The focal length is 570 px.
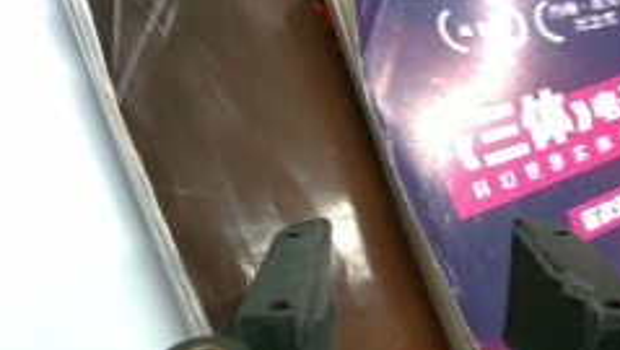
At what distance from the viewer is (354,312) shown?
0.126 meters

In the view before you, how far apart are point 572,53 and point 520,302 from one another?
0.326ft

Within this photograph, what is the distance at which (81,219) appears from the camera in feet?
0.386

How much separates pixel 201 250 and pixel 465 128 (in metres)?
0.072

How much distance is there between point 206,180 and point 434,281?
0.056 meters

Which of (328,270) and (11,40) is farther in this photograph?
(11,40)

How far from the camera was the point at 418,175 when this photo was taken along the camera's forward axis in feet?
0.450

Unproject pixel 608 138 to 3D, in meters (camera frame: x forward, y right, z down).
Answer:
(0.152, 0.084, -0.011)

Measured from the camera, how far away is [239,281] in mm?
119

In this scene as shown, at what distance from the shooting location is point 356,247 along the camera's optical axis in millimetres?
135

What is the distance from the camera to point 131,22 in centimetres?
13.8

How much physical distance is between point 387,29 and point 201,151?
0.188ft

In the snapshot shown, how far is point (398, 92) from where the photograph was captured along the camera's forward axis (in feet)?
0.481

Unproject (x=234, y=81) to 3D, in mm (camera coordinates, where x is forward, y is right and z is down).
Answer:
(144, -18, -23)

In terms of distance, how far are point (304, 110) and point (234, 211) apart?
1.44 inches

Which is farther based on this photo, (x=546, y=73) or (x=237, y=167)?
(x=546, y=73)

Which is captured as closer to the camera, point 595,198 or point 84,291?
point 84,291

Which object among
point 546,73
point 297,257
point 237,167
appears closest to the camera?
point 297,257

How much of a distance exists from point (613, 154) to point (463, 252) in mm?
62

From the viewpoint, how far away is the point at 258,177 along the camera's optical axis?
13.3 centimetres

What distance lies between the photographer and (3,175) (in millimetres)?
116

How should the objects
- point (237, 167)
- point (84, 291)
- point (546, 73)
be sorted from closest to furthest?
point (84, 291)
point (237, 167)
point (546, 73)

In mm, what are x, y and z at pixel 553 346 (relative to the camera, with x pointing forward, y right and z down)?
(74, 34, 24)
